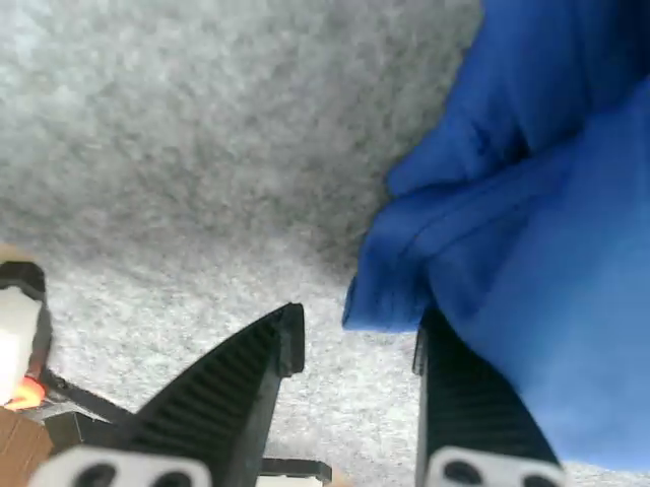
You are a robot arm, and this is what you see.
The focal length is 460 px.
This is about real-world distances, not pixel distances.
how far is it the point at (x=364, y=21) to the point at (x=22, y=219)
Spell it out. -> Ten centimetres.
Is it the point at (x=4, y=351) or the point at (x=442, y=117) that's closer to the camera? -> The point at (x=442, y=117).
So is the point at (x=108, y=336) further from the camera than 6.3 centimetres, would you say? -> Yes.
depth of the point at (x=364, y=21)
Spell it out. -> Eight centimetres.
